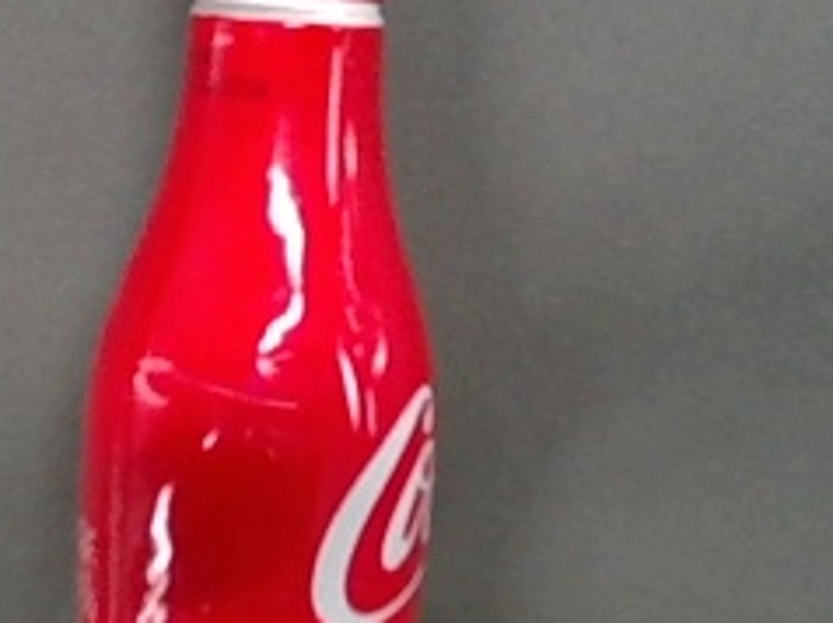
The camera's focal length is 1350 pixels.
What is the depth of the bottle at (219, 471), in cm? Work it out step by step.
Actual size ≈ 4.8 cm
Endpoints: (86, 466), (432, 480)
Size in the image = √((432 - 86)² + (480 - 466)²) = 346 px
Distance from the camera = focal length × actual size / size in the image = 1350 × 4.8 / 346 = 18.7 cm
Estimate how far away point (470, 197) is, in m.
0.217
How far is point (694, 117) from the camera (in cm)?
21.5
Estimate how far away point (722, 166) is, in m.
0.216
